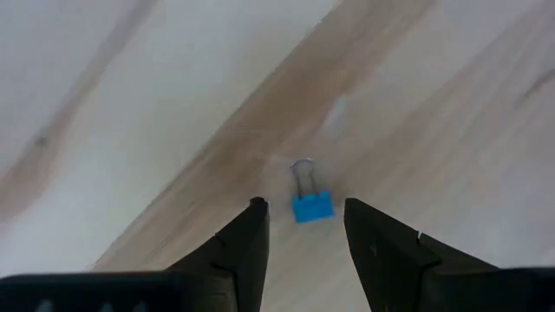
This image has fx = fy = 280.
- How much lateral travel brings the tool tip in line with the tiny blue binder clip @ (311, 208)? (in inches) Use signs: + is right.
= +0.1
